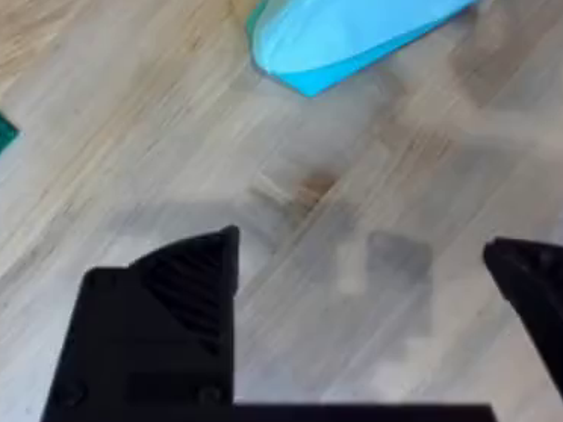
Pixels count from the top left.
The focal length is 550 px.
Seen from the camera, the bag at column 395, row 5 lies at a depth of 365 mm.
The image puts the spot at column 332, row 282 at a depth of 396 mm.
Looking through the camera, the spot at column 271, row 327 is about 389 mm away.
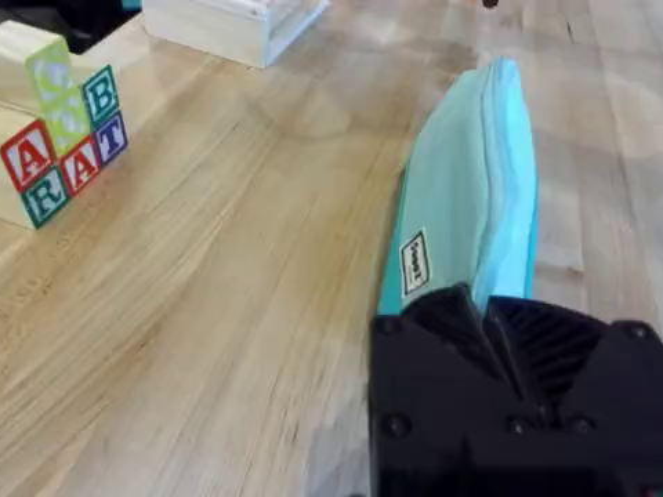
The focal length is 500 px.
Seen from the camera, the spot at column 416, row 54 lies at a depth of 493 mm.
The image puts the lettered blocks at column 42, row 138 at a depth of 273 mm.
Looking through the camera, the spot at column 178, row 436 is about 224 mm away.
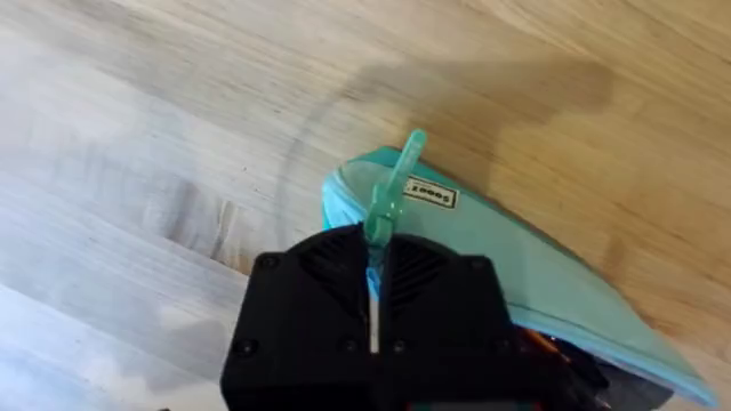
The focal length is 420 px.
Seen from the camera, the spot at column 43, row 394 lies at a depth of 330 mm.
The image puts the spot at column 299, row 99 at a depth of 278 mm.
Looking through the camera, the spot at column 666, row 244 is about 276 mm away.
